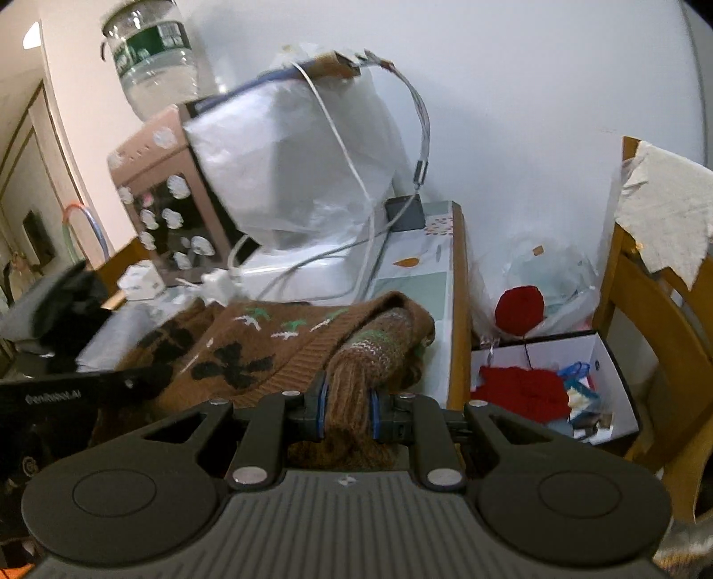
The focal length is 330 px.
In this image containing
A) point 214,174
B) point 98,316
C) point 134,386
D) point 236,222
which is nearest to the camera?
point 134,386

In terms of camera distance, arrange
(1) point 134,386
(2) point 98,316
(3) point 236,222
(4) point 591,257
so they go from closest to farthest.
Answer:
(1) point 134,386 → (3) point 236,222 → (2) point 98,316 → (4) point 591,257

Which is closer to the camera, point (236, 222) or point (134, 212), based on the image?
point (236, 222)

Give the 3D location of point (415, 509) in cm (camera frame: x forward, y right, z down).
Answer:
(4.8, 1.1, 3.6)

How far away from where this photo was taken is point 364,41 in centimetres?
49.9

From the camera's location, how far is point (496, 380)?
53.7 centimetres

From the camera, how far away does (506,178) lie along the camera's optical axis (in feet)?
1.916

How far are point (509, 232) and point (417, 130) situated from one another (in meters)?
0.288

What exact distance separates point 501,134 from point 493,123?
0.089ft

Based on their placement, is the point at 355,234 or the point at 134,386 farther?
the point at 355,234

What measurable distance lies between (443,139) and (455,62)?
0.165m

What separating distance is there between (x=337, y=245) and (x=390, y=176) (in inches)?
8.09

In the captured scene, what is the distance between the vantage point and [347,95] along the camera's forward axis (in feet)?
1.311

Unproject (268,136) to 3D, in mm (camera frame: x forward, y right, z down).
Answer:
(301, -80, -164)

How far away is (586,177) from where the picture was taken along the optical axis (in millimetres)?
519

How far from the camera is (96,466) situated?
0.152 feet

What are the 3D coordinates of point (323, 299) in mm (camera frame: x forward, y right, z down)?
(375, -27, 0)

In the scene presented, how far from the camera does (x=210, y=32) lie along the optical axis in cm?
52.8

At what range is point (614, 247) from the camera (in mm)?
489

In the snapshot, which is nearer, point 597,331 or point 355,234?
point 355,234

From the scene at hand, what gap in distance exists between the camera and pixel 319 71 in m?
0.331

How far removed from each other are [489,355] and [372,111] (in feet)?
1.575

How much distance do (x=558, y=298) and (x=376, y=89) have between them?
533mm
